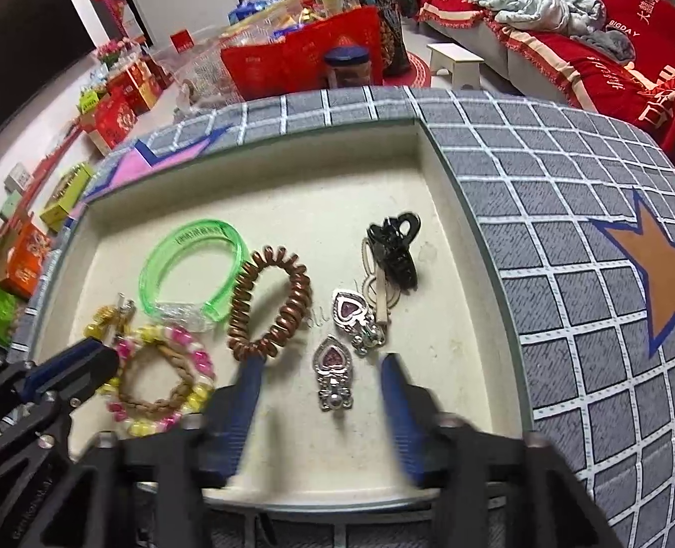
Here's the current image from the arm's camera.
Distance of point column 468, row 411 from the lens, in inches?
4.8 in
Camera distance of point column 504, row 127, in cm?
23.0 cm
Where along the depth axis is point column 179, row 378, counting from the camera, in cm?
14.6 cm
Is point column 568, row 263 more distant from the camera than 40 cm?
no
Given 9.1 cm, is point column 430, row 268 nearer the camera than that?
no
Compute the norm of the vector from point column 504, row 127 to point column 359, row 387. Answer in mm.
253 mm
